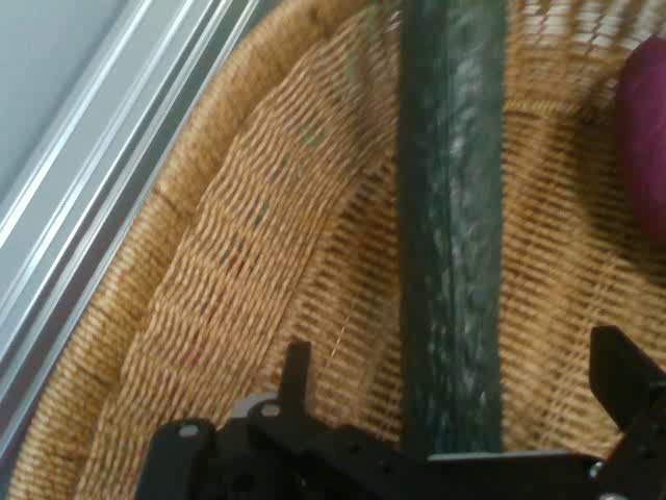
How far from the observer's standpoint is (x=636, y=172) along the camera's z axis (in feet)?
0.821

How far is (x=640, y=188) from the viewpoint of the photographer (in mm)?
250

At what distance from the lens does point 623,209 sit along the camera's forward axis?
26.6cm

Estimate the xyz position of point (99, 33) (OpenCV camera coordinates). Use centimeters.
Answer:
(-12.0, -11.1, 32.7)

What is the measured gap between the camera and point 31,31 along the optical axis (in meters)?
0.299

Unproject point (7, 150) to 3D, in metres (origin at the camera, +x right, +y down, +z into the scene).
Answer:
(-0.160, -0.048, 0.312)

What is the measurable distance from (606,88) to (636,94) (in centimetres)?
2.8

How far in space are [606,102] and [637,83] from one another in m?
0.027

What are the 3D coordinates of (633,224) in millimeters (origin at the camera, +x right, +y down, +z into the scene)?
(124, -10, 263)

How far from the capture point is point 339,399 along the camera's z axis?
0.865 feet

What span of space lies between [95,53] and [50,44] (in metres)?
0.024

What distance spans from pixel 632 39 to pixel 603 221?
0.263 feet

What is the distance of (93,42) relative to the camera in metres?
0.326

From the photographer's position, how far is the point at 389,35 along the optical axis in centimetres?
27.8

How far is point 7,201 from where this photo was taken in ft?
1.026

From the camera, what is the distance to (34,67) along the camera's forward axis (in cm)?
30.7
